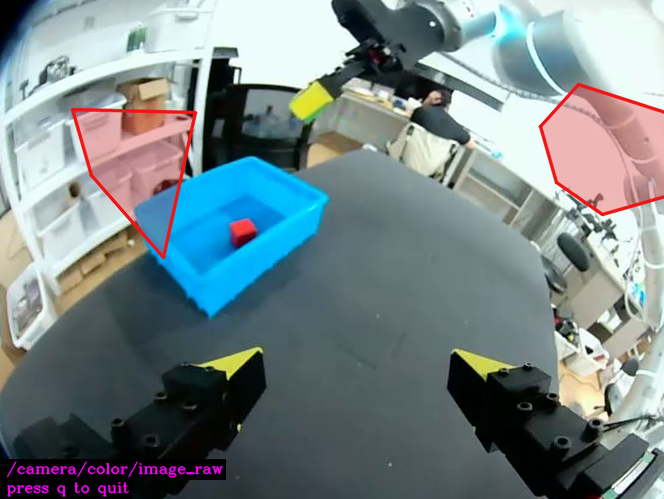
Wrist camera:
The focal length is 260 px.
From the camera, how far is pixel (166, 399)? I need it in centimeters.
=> 5.8 cm
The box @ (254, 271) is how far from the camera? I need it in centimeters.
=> 30.1 cm
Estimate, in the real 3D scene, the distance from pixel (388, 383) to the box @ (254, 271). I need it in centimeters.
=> 20.4 cm
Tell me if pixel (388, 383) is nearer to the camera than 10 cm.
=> No
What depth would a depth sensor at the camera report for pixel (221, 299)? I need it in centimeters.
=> 26.4 cm
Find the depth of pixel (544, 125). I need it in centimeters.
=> 186.2 cm
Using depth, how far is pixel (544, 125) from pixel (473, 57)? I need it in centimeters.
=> 110.7 cm
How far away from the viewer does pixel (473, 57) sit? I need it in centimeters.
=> 186.4 cm
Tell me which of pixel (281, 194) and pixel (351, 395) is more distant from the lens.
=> Pixel (281, 194)
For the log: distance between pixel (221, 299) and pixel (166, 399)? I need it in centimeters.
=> 21.8 cm
